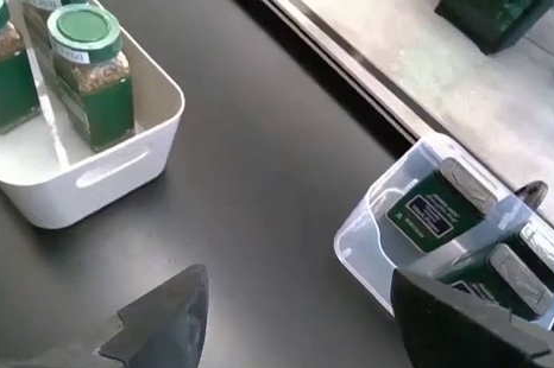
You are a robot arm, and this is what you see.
Operator: Along the gripper's pointing direction, how far is the fingertip plane from the white bin at (62, 179)? Roughly is fine.
Robot: 14 centimeters.
Operator: how far ahead of the gripper tips is the dark green spice tin at (447, 203) along its axis
Roughly is fine.
Robot: 22 centimeters.
Operator: what in-plane offset gets the end effector aligned with the glossy round green lid at (83, 24) in the wrist cam view
Roughly is fine.
Robot: 13 centimeters left and 9 centimeters up.
Operator: How much left-right adjustment before the fingers are lined up with the dark green spice tin at (447, 203)? Roughly is fine.
Robot: 15 centimeters right.
Operator: From the jaws, how far left or right is the white bin at (62, 179)? Roughly is fine.
Robot: 14 centimeters left.
Operator: How far in front of the end effector tip, along its axis, is the glossy round green lid at (83, 24)? Roughly is fine.
Robot: 19 centimeters.
